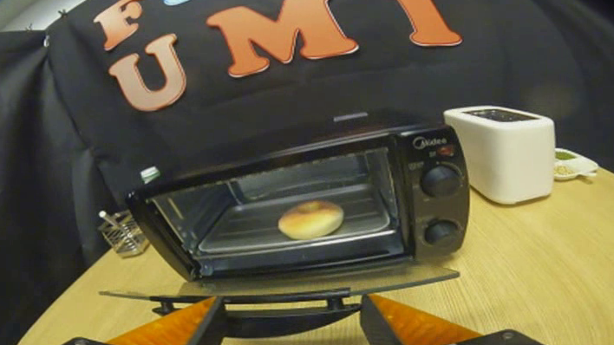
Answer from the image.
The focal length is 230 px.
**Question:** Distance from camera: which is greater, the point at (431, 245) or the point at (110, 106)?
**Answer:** The point at (110, 106).

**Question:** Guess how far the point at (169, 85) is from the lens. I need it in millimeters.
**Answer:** 602 millimeters.

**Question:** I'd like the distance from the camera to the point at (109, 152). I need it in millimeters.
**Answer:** 629 millimeters.

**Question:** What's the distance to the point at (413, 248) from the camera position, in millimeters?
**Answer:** 241 millimeters.

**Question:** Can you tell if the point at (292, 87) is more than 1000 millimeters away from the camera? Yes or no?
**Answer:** No.

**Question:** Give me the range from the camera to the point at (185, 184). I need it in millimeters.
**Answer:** 230 millimeters.

